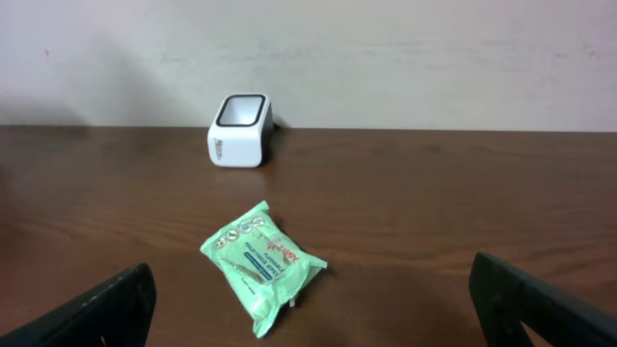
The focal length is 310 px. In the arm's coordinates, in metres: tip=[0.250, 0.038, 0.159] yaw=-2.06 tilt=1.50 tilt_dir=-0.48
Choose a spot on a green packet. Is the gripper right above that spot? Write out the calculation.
Green packet: at (268, 269)
Where the gripper would land: below the image
Gap right in the image ~ -0.043 m
Gap up in the image ~ 0.136 m
Image right, in the arm's axes = (cos(yaw), sin(yaw)) = (cos(-2.06), sin(-2.06)) = (-0.470, -0.883)
Image up, in the arm's axes = (-sin(yaw), cos(yaw)) = (0.883, -0.470)
Move = gap right * image right + gap up * image up = -0.043 * (-0.470, -0.883) + 0.136 * (0.883, -0.470) = (0.140, -0.026) m
Target = tip + move = (0.250, 0.038) + (0.140, -0.026) = (0.390, 0.012) m
Distance to move = sqrt(0.140**2 + (-0.026)**2) = 0.142 m
Lined up (within 0.02 m)? 0.142 >= 0.02, so no
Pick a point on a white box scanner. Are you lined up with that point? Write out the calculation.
White box scanner: at (243, 124)
Where the gripper would land: below the image
Gap right in the image ~ -0.106 m
Gap up in the image ~ 0.390 m
Image right, in the arm's axes = (cos(yaw), sin(yaw)) = (cos(-2.06), sin(-2.06)) = (-0.470, -0.883)
Image up, in the arm's axes = (-sin(yaw), cos(yaw)) = (0.883, -0.470)
Move = gap right * image right + gap up * image up = -0.106 * (-0.470, -0.883) + 0.390 * (0.883, -0.470) = (0.394, -0.090) m
Target = tip + move = (0.250, 0.038) + (0.394, -0.090) = (0.644, -0.052) m
Distance to move = sqrt(0.394**2 + (-0.090)**2) = 0.404 m
Lined up (within 0.02 m)? 0.404 >= 0.02, so no
